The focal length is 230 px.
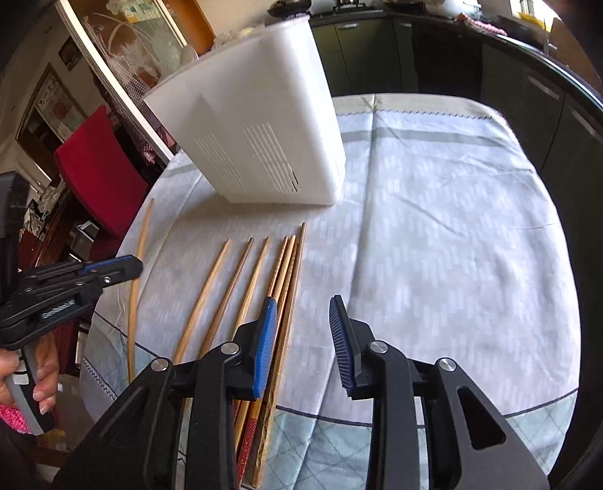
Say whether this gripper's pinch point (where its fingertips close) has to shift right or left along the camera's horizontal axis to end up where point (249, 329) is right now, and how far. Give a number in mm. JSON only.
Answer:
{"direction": "left", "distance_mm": 23}

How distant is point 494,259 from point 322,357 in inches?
6.00

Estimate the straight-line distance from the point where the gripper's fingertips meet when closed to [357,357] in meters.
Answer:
0.06

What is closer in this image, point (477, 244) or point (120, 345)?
point (477, 244)

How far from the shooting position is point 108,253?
0.85 meters

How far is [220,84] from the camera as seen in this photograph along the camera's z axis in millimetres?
113

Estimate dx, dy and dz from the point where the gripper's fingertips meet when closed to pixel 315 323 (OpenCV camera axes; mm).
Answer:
(10, 17, 31)

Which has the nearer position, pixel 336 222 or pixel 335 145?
pixel 335 145

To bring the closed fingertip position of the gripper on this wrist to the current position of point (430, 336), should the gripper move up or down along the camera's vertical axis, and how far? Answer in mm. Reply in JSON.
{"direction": "down", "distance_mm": 21}

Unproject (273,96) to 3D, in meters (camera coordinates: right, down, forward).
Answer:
(-0.016, -0.092, 0.118)

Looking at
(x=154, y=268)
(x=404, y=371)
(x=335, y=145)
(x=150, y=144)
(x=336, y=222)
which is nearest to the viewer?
(x=404, y=371)

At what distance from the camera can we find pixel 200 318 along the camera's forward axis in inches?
7.57

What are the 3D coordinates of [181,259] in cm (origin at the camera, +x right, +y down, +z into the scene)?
(-13.4, 1.2, 23.9)

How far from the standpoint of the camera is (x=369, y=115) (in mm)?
269

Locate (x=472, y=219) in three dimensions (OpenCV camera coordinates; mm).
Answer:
(146, -25, 156)

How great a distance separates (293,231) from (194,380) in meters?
0.16

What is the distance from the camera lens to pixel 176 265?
23.7cm

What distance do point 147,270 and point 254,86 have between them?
0.25m

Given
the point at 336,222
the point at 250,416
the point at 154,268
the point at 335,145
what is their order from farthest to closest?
the point at 154,268, the point at 336,222, the point at 335,145, the point at 250,416

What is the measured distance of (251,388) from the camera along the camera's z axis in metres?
0.06

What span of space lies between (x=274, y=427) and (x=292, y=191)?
7.61 inches

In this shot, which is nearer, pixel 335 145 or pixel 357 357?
pixel 357 357

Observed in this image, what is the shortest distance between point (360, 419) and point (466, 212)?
0.596 ft

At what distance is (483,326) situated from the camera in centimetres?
11.7

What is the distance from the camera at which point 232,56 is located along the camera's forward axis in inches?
3.67

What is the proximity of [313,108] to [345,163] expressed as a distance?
0.298 feet

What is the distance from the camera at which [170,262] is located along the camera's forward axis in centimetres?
24.4
